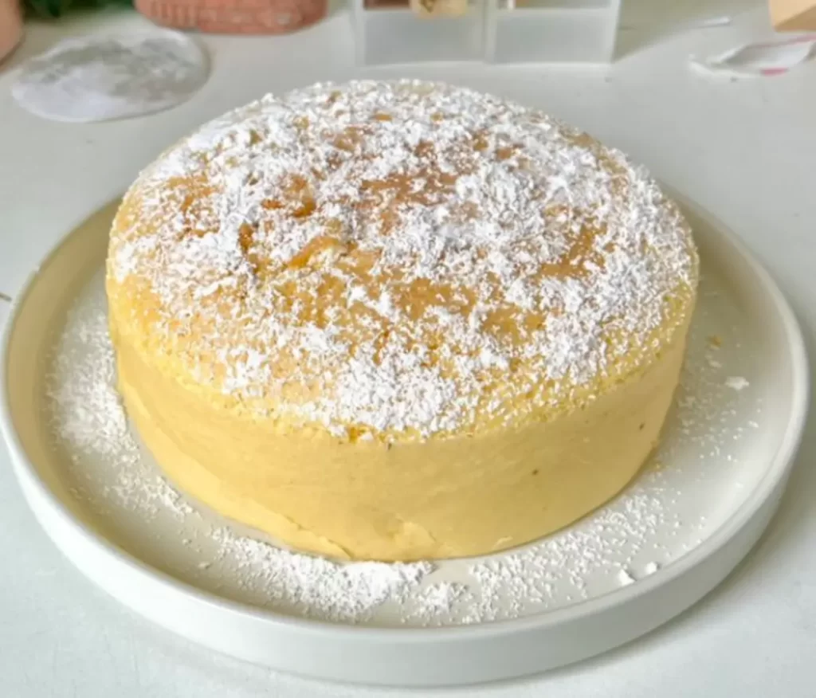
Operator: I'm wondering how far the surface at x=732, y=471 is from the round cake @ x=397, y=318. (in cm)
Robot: About 11.6 cm.
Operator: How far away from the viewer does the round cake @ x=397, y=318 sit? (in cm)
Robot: The round cake @ x=397, y=318 sits about 38.7 cm away.
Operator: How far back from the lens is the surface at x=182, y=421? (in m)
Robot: The surface at x=182, y=421 sits about 0.405 m away.
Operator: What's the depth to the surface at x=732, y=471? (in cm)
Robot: 42.9 cm.
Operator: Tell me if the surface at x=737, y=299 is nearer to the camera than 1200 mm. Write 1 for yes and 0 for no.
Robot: 1
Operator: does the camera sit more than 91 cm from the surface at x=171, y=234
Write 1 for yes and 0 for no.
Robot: 0
